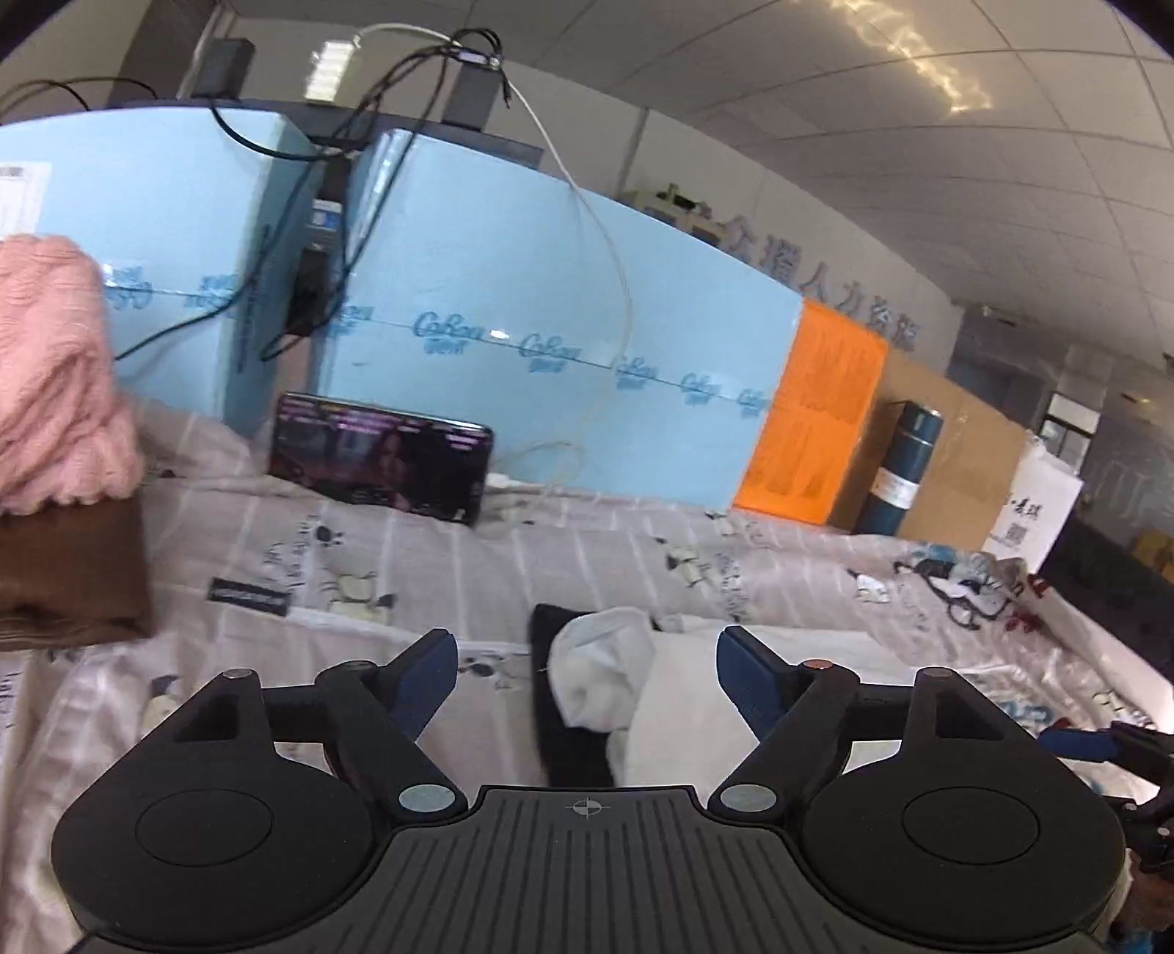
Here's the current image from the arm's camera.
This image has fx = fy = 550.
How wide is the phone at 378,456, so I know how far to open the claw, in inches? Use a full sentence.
The estimated width of the phone at 378,456 is 2.7 in.

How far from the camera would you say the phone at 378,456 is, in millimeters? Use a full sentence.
In camera coordinates, the phone at 378,456 has a depth of 366 mm.

